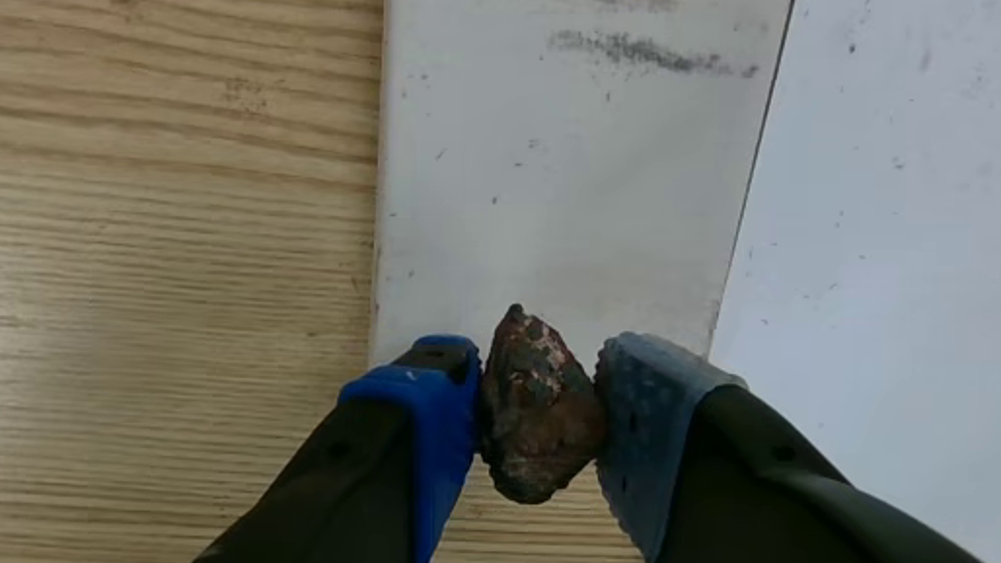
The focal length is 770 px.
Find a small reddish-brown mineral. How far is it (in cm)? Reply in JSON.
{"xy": [540, 413], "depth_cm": 12.7}
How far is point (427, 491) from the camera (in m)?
0.117
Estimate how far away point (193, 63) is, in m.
0.124
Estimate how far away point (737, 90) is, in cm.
12.1
